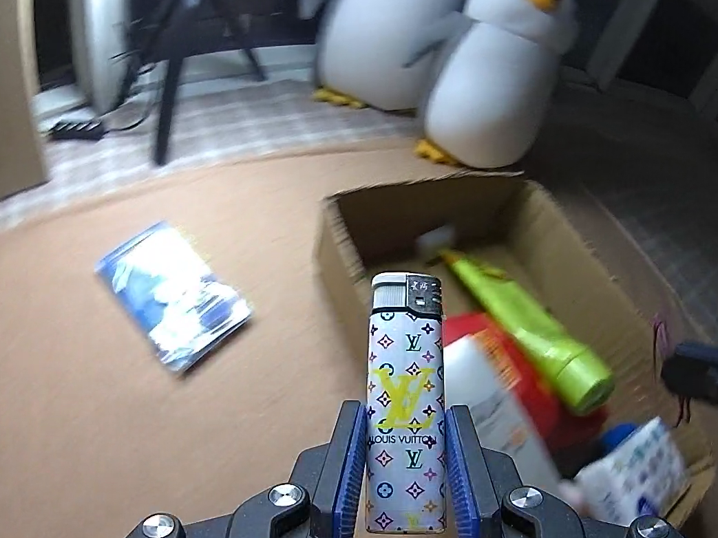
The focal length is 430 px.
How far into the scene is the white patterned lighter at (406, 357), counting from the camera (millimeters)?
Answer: 123
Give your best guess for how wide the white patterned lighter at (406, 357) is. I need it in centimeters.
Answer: 2.2
